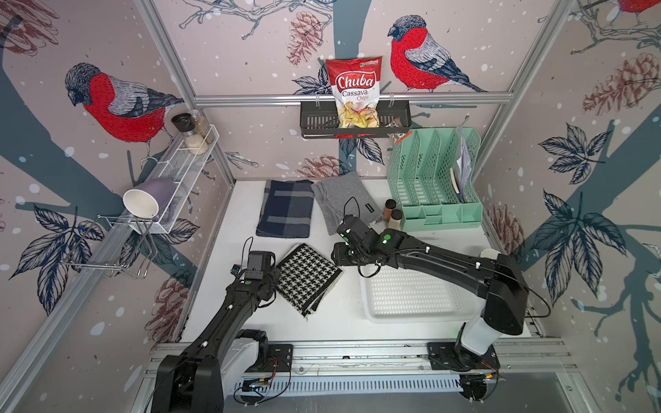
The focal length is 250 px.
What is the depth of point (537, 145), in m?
0.850
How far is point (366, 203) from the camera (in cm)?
108.2
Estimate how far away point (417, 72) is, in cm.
92.0
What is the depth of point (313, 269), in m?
0.885
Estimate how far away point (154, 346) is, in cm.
76.8
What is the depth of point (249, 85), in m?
0.923
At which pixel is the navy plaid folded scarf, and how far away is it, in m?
(286, 208), 1.099 m
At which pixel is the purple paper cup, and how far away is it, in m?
(149, 200), 0.619 m
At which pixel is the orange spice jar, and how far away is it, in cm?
(390, 204), 100.9 cm
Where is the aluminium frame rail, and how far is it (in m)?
(385, 100), 0.955 m
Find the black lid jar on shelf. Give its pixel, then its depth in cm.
(183, 122), 79.4 cm
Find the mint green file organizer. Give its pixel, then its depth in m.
(432, 180), 1.183 m
